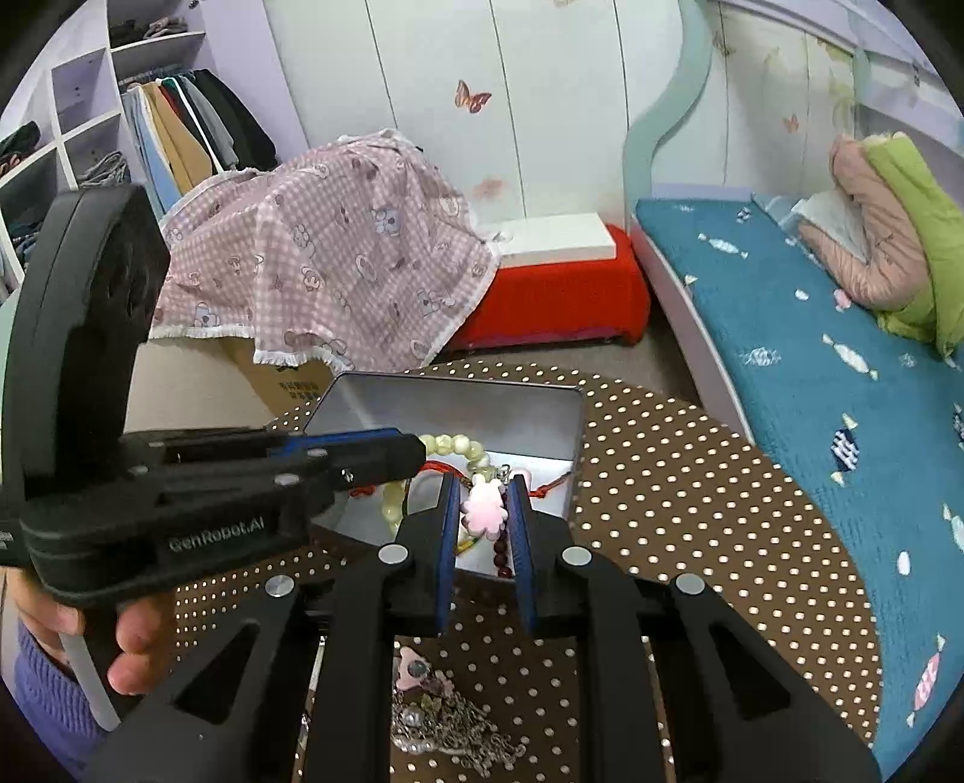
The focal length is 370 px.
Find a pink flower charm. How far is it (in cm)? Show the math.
Pixel: (483, 509)
Edges: (477, 537), (493, 479)
Apparent span = √((493 − 477)² + (537 − 479)²) = 60 px
Real span ≈ 2.1 cm
Distance = focal length × real span / apparent span = 370 × 2.1 / 60 = 12.9 cm
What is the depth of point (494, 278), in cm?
109.8
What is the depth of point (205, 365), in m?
0.824
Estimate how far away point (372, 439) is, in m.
0.134
